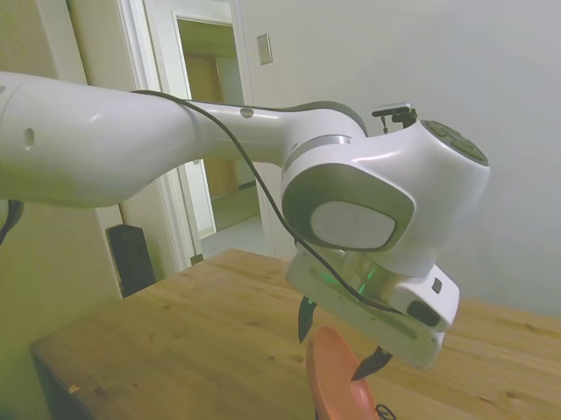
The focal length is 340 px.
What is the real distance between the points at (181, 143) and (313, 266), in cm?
21.4
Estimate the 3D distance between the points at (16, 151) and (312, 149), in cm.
23.0
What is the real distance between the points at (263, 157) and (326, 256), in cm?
13.8
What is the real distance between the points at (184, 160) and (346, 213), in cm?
18.4
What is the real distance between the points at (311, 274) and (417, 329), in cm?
13.4
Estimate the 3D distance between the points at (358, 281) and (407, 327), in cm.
8.4
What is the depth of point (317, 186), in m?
0.277
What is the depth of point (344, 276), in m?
0.402
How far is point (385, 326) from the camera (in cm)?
39.7
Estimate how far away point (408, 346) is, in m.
0.389
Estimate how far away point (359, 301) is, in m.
0.404
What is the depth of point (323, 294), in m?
0.430
